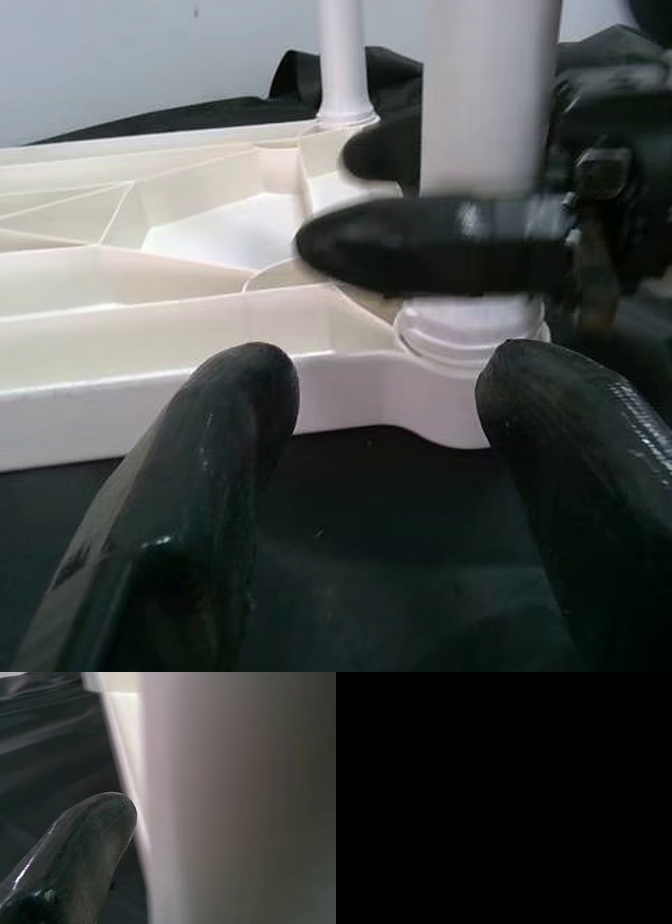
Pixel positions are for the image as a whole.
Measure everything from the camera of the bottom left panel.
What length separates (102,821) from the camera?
3.23 inches

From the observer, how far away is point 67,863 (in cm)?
6.6

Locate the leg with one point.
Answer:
[289,774]

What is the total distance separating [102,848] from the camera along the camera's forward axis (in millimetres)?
79

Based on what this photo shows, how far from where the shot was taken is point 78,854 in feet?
0.225
